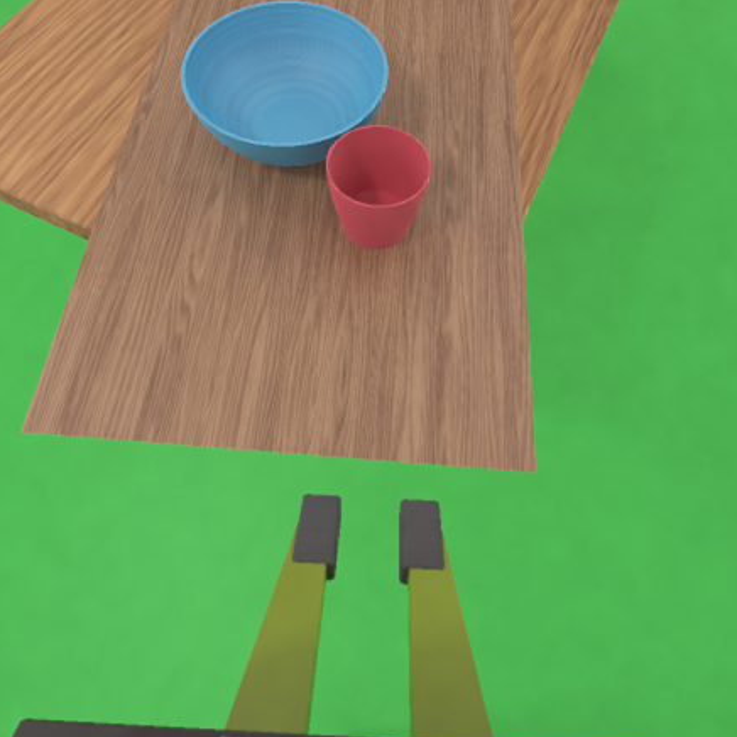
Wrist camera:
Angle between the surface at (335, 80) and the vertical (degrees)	47°
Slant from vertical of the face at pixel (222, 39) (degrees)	16°
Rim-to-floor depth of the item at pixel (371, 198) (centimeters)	6 centimetres
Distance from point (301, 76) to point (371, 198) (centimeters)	15 centimetres
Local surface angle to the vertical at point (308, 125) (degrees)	90°
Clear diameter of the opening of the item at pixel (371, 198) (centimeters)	7 centimetres
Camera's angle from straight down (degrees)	20°
